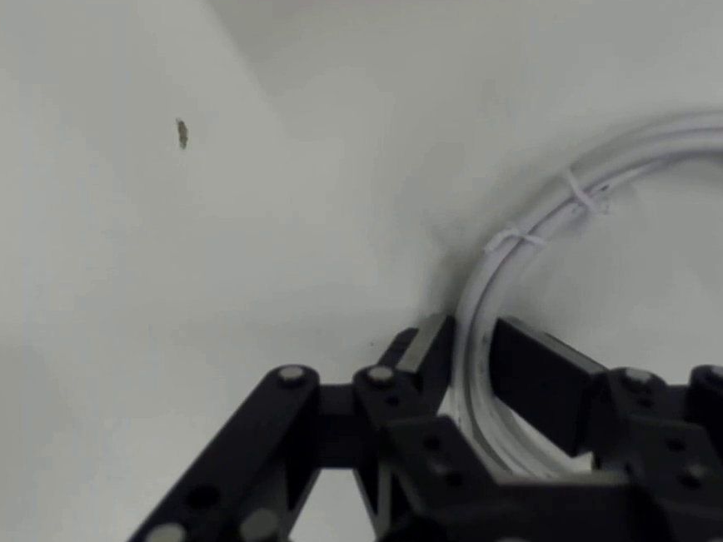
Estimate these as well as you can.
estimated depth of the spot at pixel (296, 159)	16cm
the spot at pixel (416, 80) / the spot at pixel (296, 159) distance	4cm
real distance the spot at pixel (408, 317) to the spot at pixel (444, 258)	2cm
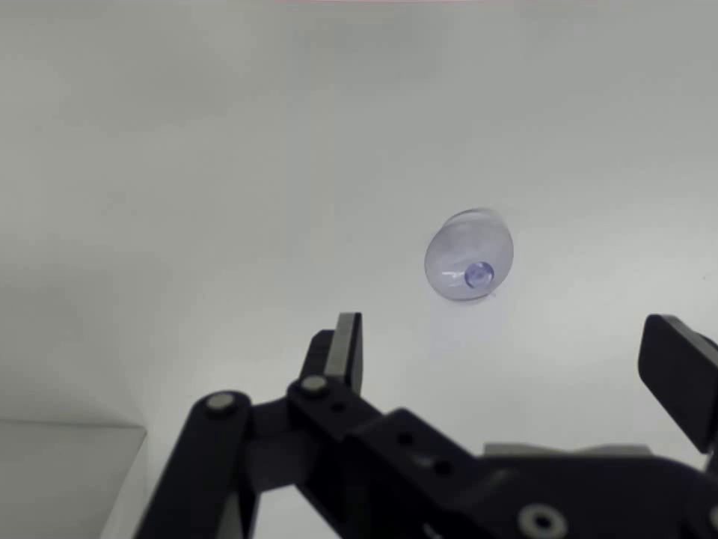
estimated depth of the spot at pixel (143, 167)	22cm
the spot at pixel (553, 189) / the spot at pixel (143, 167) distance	18cm
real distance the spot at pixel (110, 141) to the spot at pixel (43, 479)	15cm
